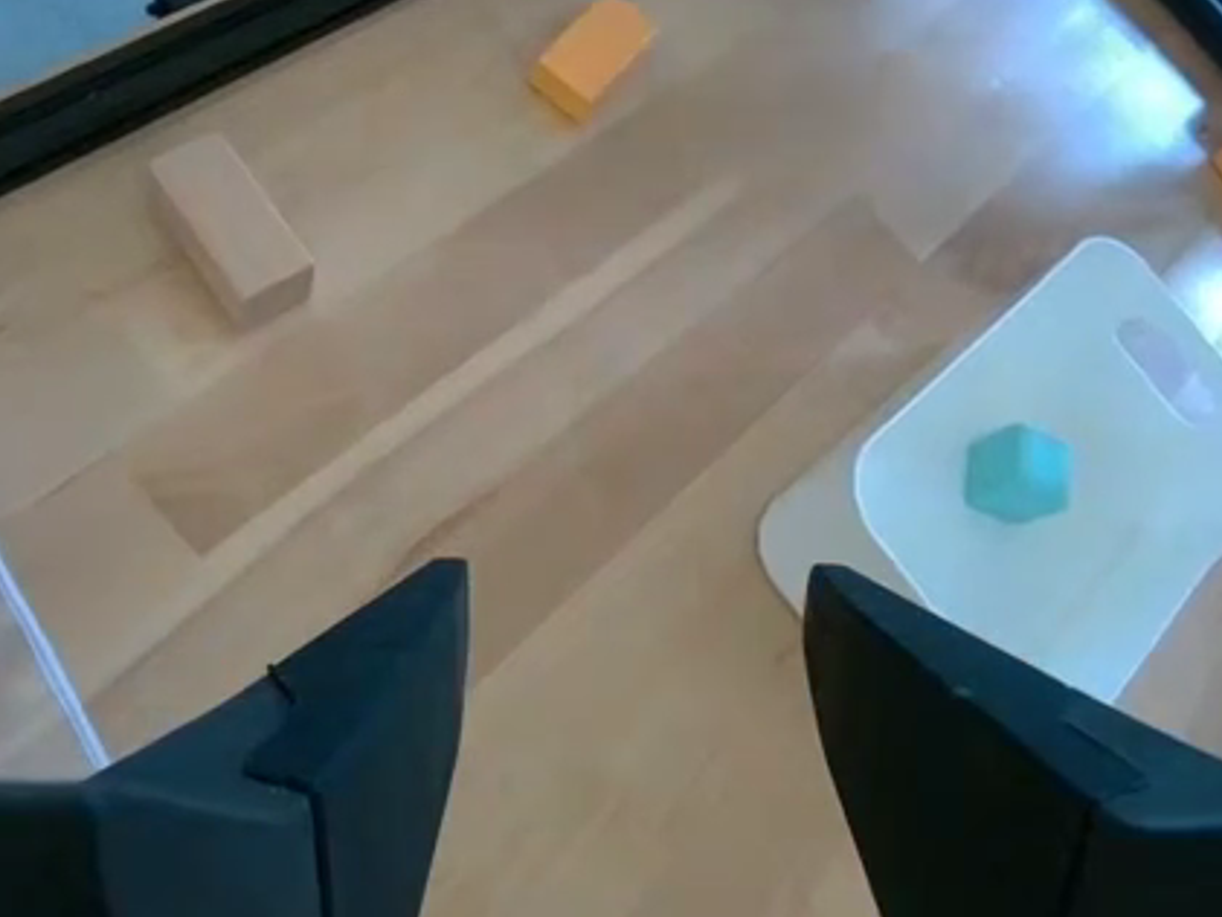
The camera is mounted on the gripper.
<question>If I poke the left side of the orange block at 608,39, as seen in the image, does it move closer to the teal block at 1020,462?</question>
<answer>yes</answer>
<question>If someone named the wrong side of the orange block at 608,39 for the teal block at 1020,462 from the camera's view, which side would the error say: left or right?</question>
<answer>left</answer>
